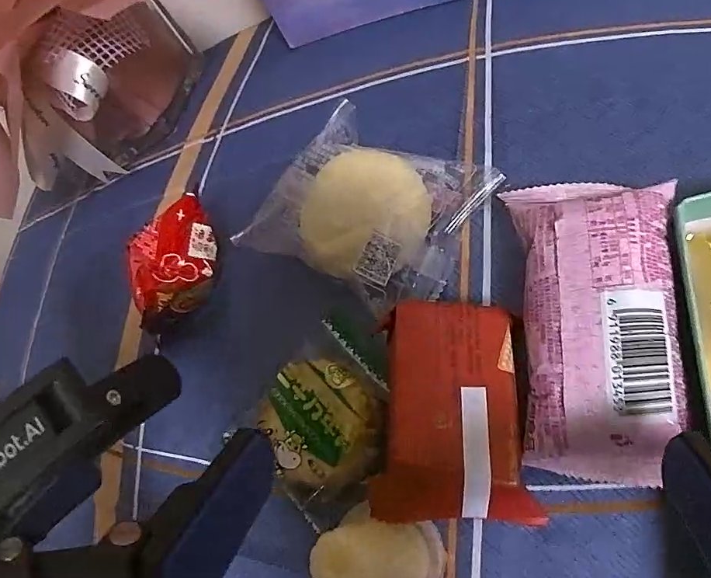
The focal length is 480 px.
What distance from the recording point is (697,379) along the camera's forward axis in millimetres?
116

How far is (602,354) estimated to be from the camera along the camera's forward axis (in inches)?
4.77

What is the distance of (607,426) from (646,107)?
153mm

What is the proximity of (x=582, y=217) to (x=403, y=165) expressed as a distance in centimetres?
7.8

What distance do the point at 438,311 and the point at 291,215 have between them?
0.09m

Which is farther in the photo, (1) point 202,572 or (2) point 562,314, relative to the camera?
(2) point 562,314

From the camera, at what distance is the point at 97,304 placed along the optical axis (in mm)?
334

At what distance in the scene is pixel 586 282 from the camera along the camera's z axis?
130mm

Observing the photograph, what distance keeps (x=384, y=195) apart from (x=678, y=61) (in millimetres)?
167

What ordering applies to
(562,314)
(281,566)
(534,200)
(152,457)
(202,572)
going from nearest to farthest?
1. (202,572)
2. (562,314)
3. (534,200)
4. (281,566)
5. (152,457)

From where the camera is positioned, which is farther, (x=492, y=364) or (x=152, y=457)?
(x=152, y=457)

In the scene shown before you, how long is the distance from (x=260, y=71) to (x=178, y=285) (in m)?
0.21

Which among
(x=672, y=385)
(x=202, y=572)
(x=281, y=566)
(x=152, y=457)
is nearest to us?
(x=202, y=572)

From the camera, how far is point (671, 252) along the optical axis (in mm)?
129

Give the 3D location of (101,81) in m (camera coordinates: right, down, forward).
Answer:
(-0.181, -0.136, 0.269)

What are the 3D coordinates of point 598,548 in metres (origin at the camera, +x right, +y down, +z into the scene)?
(0.076, 0.088, 0.126)

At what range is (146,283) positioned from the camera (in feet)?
0.74

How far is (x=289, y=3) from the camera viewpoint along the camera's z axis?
1.012 ft

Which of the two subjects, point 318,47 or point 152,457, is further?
point 318,47

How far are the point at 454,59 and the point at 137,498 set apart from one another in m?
0.31

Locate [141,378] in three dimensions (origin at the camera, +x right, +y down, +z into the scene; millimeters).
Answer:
(-71, 28, 144)

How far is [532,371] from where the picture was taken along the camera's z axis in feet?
0.46

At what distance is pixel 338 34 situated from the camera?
32.3 centimetres
